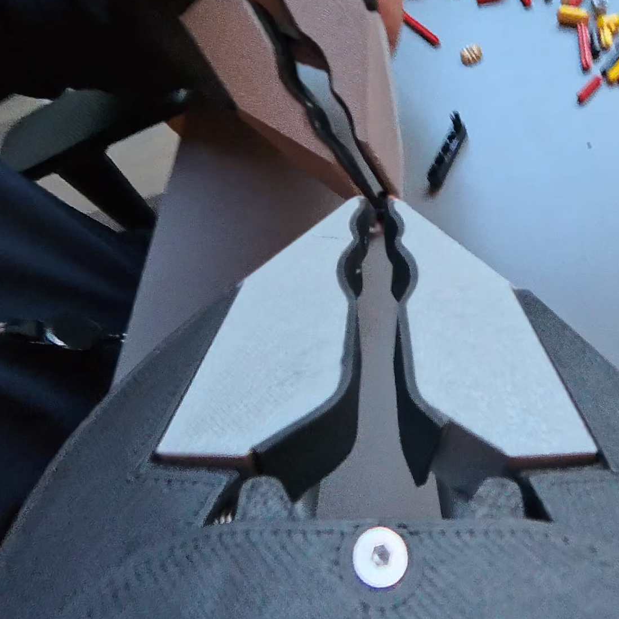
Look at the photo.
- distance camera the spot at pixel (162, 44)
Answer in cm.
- ~16.9 cm
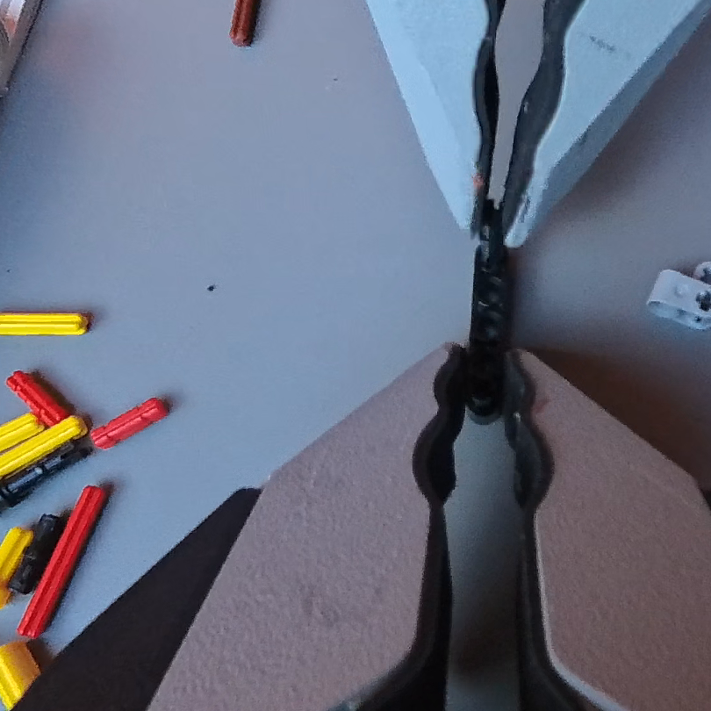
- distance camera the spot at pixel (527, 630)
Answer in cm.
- ~7.2 cm
